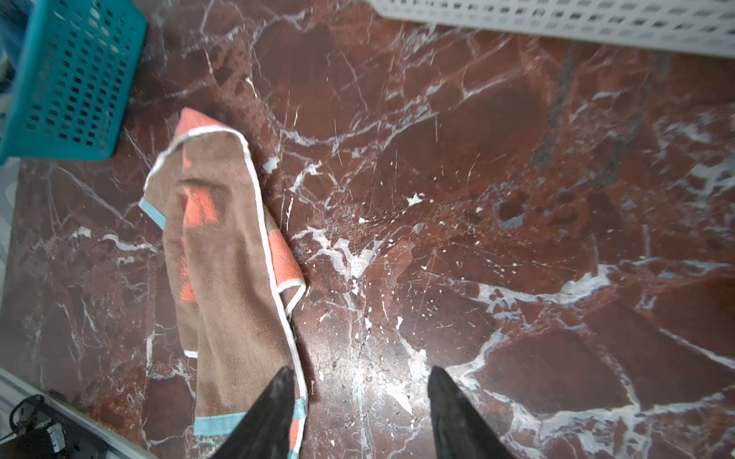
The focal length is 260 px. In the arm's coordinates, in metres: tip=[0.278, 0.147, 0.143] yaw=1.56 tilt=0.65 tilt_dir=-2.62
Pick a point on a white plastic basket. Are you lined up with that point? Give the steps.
White plastic basket: at (624, 27)
Going straight down, the gripper lands at: (413, 307)
Error right in the image ≈ 0.136 m
Error up in the image ≈ 0.172 m
Image right, in the arm's axes = (cos(yaw), sin(yaw)) = (cos(1.56), sin(1.56)) = (0.011, 1.000)
Image up, in the arm's axes = (-sin(yaw), cos(yaw)) = (-1.000, 0.011)
Move = error right · image right + error up · image up = 0.136 · (0.011, 1.000) + 0.172 · (-1.000, 0.011) = (-0.171, 0.138) m
New position = tip + move = (0.278, 0.147) + (-0.171, 0.138) = (0.107, 0.285) m
Distance to move = √((-0.171)² + 0.138²) = 0.220 m
Lined up (within 0.02 m)? 0.220 ≥ 0.02, so no
